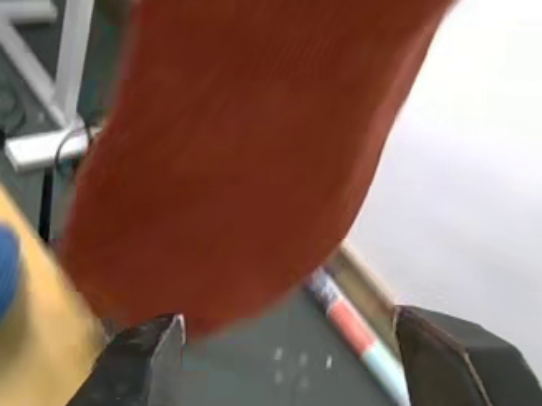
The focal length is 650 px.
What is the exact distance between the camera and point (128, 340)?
0.085 metres

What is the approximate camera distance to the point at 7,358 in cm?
19.6

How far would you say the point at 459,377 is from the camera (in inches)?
2.97

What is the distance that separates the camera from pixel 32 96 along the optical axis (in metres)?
1.272

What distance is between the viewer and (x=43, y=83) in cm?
129.1

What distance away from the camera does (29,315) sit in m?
0.210
